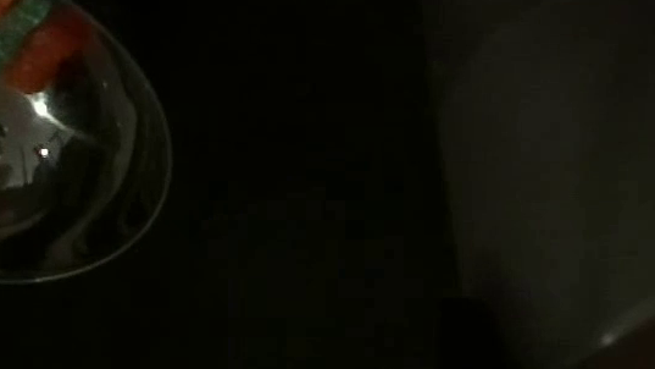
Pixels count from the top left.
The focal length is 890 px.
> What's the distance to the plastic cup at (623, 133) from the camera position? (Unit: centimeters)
15.2 centimeters.
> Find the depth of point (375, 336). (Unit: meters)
0.401 meters.
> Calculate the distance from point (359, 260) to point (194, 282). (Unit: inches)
2.8 inches.
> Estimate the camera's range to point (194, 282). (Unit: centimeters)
37.8 centimeters.
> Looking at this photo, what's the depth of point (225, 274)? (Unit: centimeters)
37.4 centimeters.
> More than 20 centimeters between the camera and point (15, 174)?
Yep.
